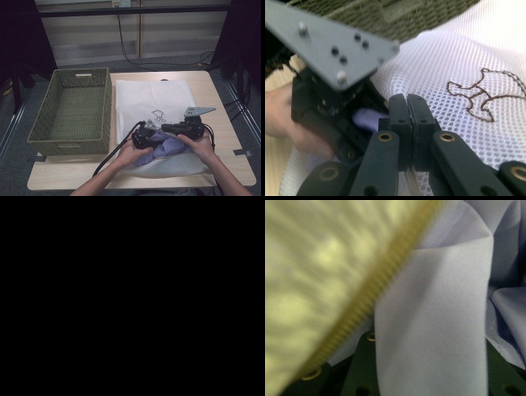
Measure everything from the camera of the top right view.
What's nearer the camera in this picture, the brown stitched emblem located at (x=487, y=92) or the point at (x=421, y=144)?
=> the point at (x=421, y=144)
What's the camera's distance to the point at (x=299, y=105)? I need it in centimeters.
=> 13.6 cm
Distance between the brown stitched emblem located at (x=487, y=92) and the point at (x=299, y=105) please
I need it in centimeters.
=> 18.2 cm
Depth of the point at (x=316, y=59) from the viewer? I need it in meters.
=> 0.099 m
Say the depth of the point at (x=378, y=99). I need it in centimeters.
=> 16.9 cm
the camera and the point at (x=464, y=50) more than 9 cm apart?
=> yes
